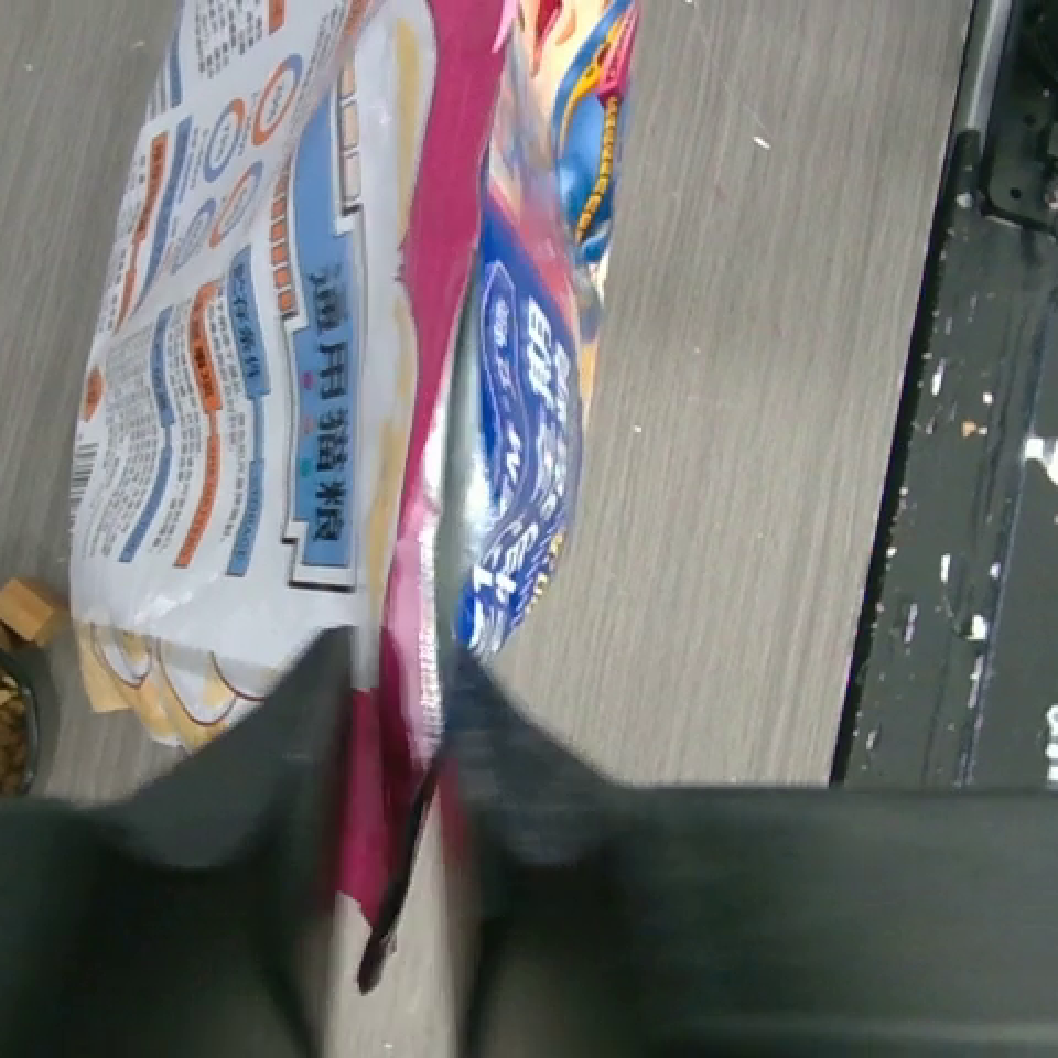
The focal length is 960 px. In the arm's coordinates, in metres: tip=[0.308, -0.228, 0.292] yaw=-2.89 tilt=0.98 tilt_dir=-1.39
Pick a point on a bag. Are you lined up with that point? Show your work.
Bag: pixel (362, 236)
Where the gripper would land if lowered straight down: (332, 636)
Error right in the image ≈ -0.004 m
Error up in the image ≈ 0.069 m
Image right, in the arm's axes = (cos(yaw), sin(yaw)) = (cos(-2.89), sin(-2.89)) = (-0.969, -0.249)
Image up, in the arm's axes = (-sin(yaw), cos(yaw)) = (0.249, -0.969)
Move = error right × image right + error up × image up = -0.004 × (-0.969, -0.249) + 0.069 × (0.249, -0.969) = (0.021, -0.066) m
Target = tip + move = (0.308, -0.228) + (0.021, -0.066) = (0.329, -0.294) m
Distance to move = √(0.021² + (-0.066)²) = 0.069 m
Lined up (within 0.02 m)? 0.069 ≥ 0.02, so no
